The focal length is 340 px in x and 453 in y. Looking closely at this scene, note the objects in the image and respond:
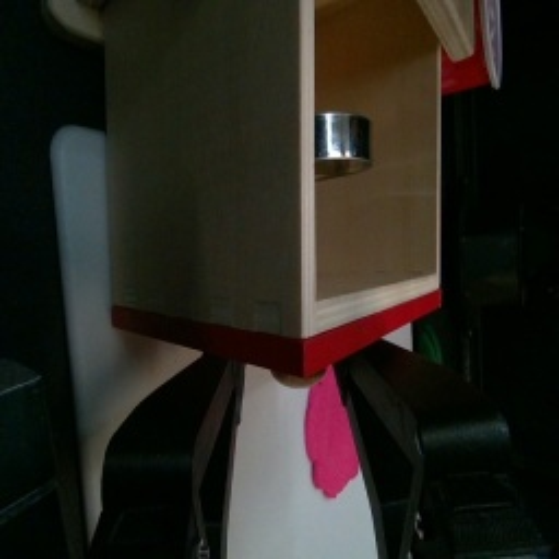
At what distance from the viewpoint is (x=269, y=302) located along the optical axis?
7.7cm

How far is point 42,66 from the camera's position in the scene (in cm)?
11.3

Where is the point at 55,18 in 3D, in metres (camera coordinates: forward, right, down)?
(0.110, -0.074, -0.065)

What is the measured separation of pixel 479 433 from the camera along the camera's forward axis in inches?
2.83

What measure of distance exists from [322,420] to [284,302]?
162 millimetres

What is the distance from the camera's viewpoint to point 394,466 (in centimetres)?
10.7

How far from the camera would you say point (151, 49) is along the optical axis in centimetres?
10.1

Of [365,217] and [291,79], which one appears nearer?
[291,79]

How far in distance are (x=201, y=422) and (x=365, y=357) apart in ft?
0.167

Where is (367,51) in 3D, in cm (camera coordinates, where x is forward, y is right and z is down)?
(15.4, 3.9, -8.0)

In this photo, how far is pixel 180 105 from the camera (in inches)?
3.68

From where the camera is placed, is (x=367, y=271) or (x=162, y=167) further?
(x=367, y=271)

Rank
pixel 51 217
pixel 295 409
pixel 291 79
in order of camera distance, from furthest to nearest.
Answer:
pixel 295 409 → pixel 51 217 → pixel 291 79

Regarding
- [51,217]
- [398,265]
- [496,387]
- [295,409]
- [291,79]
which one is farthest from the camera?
[496,387]

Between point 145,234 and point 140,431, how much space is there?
0.166 feet

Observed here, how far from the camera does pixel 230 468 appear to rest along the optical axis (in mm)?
110

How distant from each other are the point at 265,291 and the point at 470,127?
0.759 meters

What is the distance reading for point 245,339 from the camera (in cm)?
8.2

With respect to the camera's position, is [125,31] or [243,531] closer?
[125,31]

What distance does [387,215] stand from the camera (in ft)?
0.494

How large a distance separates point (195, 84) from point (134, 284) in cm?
5.4

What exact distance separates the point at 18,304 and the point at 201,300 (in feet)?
0.209

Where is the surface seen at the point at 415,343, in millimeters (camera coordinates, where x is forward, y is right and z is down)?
(410, 161, 54)
